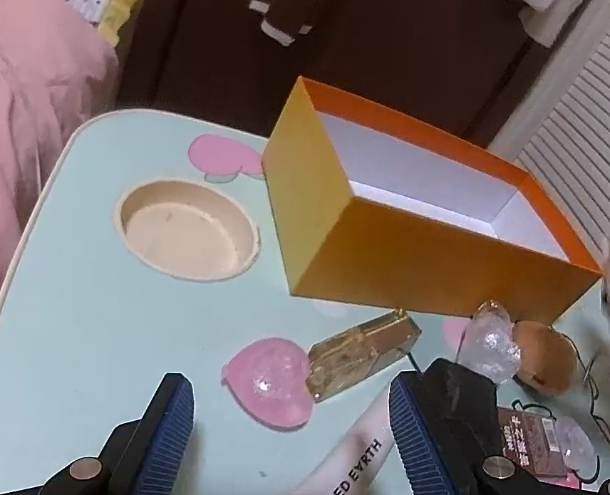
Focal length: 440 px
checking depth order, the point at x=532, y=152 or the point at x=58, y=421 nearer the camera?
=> The point at x=58, y=421.
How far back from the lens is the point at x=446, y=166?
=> 338 mm.
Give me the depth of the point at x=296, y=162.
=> 246 mm.
